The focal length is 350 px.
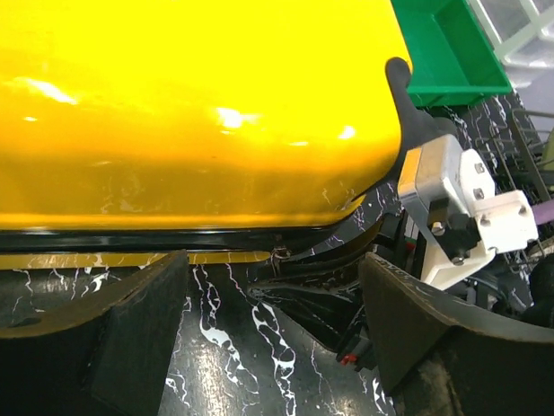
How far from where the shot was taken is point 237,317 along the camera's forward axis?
0.351 m

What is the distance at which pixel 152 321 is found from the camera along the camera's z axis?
0.346 feet

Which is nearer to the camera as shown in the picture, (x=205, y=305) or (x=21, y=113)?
(x=21, y=113)

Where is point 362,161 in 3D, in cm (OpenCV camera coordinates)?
(4.7, -2.5, 19.2)

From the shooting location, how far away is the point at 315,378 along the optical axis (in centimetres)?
36.2

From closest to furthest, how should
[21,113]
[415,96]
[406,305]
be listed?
[406,305] < [21,113] < [415,96]

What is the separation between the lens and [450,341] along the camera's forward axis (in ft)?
0.231

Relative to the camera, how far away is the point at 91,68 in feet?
0.433

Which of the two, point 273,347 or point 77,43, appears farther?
point 273,347

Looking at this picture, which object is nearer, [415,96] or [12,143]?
[12,143]

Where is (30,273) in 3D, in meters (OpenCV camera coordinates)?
(-0.207, 0.055, 0.290)

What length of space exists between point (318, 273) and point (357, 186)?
6.5 cm

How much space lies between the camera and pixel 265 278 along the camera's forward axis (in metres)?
0.269

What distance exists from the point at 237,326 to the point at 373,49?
272 millimetres

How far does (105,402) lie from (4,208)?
0.417ft

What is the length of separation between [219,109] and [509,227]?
0.422ft

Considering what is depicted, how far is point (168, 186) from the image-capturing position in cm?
17.1

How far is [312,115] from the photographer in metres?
0.174

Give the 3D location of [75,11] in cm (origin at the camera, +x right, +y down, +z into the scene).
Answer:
(-7.8, -7.7, 13.6)

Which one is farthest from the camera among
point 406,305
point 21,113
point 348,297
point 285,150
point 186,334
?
point 186,334

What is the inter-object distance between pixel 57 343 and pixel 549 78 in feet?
3.409

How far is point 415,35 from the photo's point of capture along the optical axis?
68.5 centimetres

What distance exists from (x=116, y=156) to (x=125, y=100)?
2.4 centimetres
